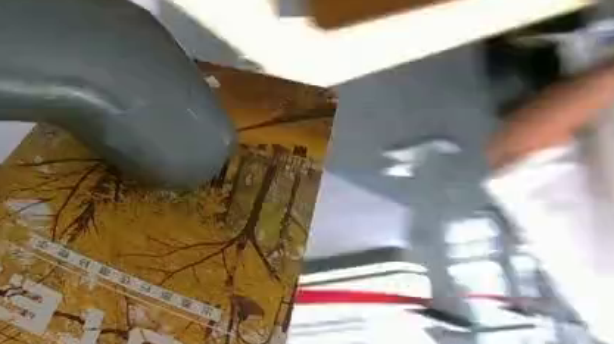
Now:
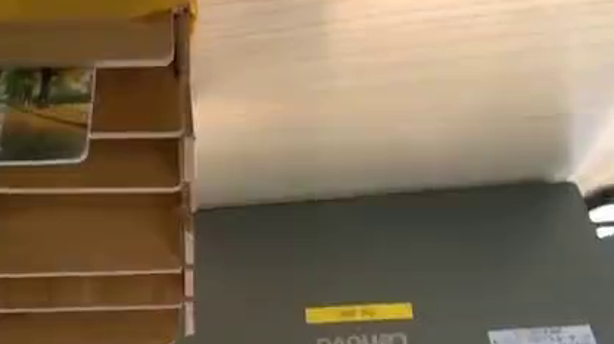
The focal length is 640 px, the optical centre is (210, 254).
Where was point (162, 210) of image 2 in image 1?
out of view
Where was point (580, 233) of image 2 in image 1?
out of view
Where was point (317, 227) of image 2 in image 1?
out of view
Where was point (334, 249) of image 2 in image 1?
out of view
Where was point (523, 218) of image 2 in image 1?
out of view
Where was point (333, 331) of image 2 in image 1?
out of view
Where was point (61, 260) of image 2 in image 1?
out of view
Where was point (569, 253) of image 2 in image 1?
out of view
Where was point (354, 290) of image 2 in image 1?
out of view
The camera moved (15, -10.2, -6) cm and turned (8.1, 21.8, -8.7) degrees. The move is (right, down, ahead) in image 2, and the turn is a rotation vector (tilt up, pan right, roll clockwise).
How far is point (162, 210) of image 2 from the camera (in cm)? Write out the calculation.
Same point in image 1: out of view, so can't triangulate
Depth ≈ 28.8 cm
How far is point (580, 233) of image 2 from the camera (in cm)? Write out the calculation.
Same point in image 1: out of view, so can't triangulate
Depth ≈ 46.2 cm
